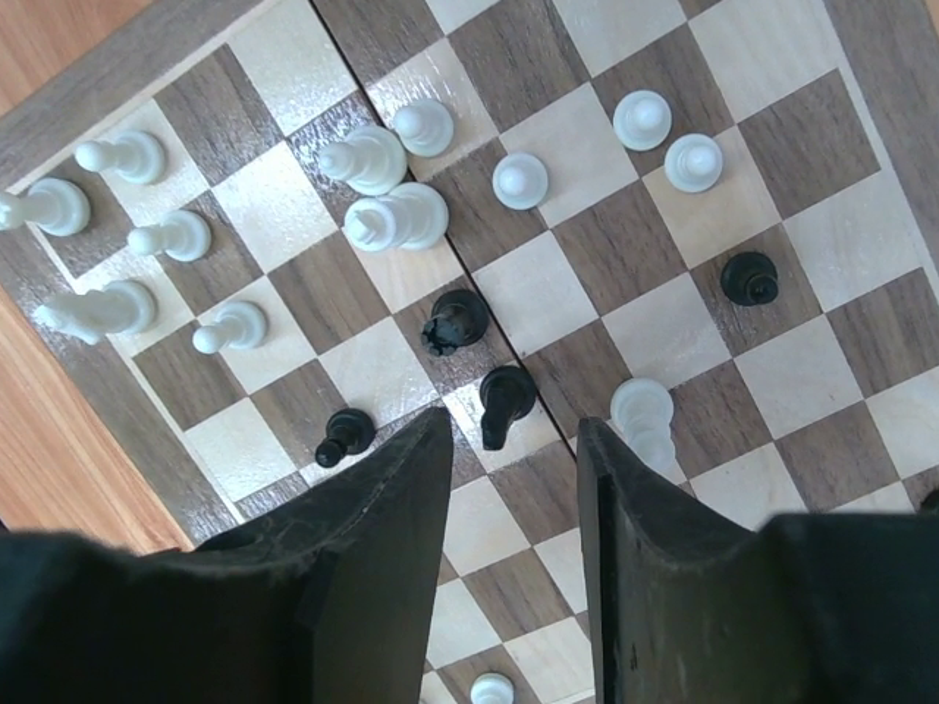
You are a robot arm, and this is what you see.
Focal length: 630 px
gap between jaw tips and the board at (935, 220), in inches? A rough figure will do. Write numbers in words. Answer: Five inches
